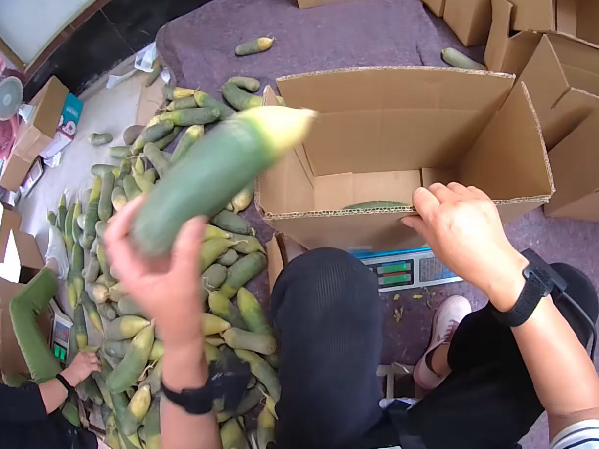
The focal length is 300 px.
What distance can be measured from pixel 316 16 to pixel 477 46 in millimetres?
628

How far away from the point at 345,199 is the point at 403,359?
0.40m

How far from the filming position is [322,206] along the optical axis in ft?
2.18

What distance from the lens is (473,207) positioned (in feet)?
0.80

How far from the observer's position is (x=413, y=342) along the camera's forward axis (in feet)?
2.12

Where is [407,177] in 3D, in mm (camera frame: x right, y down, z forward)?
(238, -106, 637)

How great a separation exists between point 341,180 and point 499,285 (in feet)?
1.53

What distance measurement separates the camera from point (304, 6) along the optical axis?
3.359ft

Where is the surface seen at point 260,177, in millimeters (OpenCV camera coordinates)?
(-44, -51, 334)

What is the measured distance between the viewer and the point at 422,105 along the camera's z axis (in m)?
0.41

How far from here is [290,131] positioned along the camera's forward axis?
0.26 m

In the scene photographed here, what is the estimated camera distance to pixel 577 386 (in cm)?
17.4

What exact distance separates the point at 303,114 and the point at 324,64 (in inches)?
31.04

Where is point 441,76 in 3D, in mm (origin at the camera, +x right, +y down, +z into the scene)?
(179, -203, 336)

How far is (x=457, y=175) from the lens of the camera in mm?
594

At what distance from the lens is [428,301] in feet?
2.17
